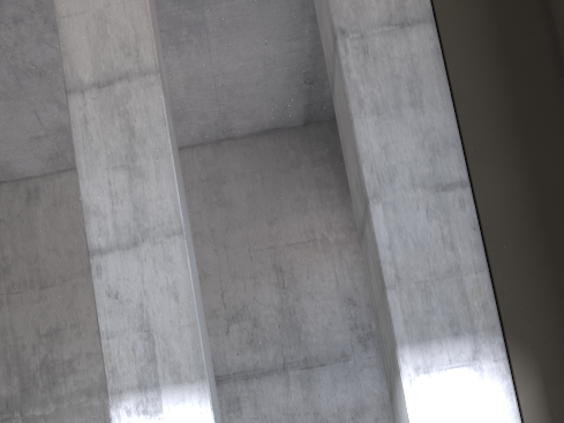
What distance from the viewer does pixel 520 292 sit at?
4022 mm

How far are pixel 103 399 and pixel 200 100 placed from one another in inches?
88.7

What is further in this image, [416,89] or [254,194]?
[254,194]

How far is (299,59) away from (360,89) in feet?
9.61

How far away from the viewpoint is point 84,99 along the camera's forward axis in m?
4.40

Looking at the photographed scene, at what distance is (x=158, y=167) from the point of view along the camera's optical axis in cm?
427

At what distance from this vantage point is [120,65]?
445cm

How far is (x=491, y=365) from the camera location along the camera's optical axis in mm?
3919

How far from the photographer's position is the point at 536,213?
4142 millimetres

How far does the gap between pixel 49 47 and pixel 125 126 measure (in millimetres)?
2411

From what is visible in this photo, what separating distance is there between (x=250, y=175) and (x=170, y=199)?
12.4ft

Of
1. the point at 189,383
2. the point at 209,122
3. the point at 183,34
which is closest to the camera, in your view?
the point at 189,383

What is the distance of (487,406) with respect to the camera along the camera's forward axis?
12.7 feet

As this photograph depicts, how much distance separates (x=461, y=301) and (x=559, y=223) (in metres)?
0.49

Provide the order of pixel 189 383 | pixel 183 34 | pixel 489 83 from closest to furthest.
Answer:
1. pixel 189 383
2. pixel 489 83
3. pixel 183 34

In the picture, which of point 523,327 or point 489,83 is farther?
point 489,83

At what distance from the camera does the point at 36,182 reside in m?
8.01

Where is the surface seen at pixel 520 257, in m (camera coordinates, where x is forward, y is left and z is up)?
(4.08, -0.92, -0.19)

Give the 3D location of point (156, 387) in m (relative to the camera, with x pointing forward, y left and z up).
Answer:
(3.92, 0.49, -0.68)

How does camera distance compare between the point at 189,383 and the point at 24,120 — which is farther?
the point at 24,120

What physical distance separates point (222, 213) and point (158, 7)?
1.93m

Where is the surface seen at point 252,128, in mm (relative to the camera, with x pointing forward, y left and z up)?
(8012, 235, 611)

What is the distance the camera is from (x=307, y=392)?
7324 mm
